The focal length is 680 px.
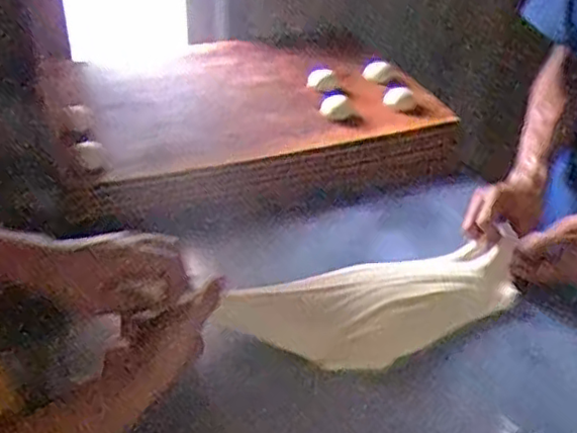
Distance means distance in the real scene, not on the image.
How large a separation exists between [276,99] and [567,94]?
51.0cm

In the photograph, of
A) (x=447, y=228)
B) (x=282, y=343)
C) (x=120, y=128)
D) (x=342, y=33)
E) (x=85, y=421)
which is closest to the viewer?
(x=85, y=421)

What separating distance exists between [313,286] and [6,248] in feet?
1.080

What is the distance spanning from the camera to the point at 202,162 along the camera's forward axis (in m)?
0.987

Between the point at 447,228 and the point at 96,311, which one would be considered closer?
the point at 96,311

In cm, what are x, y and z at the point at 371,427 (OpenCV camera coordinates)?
(8.0, 20.4, 65.4)

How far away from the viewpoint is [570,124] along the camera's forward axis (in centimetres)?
99.7

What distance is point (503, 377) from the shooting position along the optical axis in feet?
2.374

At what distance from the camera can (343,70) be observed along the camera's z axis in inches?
56.11

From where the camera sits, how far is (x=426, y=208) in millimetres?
1182

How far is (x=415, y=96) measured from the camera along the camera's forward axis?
1.153 metres

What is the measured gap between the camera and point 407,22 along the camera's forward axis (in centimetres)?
149.7

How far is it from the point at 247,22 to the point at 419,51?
44.1cm

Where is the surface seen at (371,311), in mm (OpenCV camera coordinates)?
(95, 108, 771)

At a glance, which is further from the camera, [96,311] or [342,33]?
[342,33]

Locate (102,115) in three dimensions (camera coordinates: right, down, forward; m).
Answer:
(-0.284, -0.153, 1.037)

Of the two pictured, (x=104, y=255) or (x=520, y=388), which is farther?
(x=520, y=388)

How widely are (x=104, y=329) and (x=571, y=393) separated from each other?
490mm

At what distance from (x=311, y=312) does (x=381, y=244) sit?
34.6 cm

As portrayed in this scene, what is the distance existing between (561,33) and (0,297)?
86.1cm

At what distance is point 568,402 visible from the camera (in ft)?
2.300

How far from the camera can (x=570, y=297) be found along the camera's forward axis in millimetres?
829

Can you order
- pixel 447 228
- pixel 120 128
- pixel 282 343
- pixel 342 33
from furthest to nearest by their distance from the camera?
pixel 342 33, pixel 447 228, pixel 120 128, pixel 282 343
